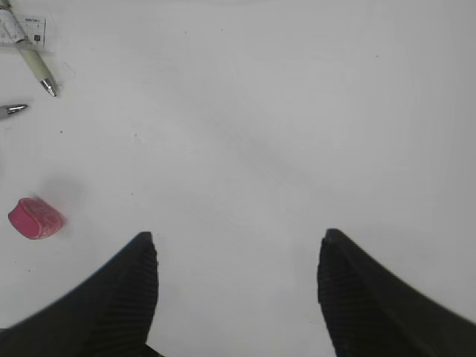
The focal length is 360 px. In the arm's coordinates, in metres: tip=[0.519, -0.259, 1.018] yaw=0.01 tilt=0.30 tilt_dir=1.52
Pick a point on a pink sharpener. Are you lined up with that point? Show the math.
Pink sharpener: pixel (34, 218)
Spot straight below the gripper: (227, 161)
Error right in the picture ≈ -0.162 m
Error up in the picture ≈ -0.041 m
Picture right, in the arm's axes = (cos(yaw), sin(yaw)) = (cos(0.01), sin(0.01)) = (1.000, 0.010)
Picture up, in the arm's axes = (-sin(yaw), cos(yaw)) = (-0.010, 1.000)
Move = error right × picture right + error up × picture up = -0.162 × (1.000, 0.010) + (-0.041) × (-0.010, 1.000) = (-0.162, -0.043) m
New position = tip + move = (0.519, -0.259) + (-0.162, -0.043) = (0.357, -0.302) m
Distance to move = √((-0.162)² + (-0.043)²) = 0.168 m
Lined up (within 0.02 m)? 0.168 ≥ 0.02, so no
